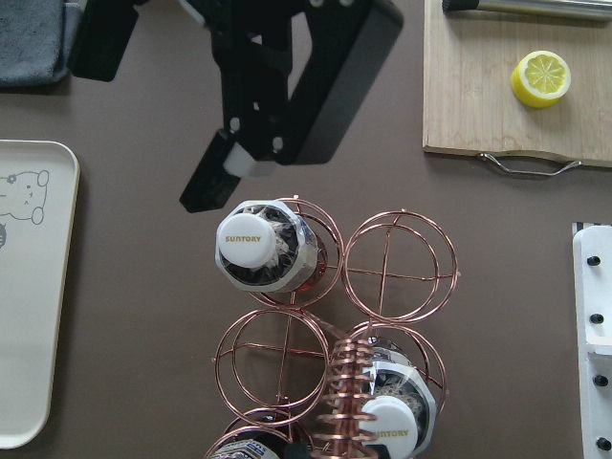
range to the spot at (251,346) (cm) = 44.9
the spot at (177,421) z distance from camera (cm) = 43.5
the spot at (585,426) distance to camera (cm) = 44.1
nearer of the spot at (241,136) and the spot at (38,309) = spot at (241,136)
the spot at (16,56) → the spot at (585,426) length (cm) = 72.1
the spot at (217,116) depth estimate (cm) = 49.9
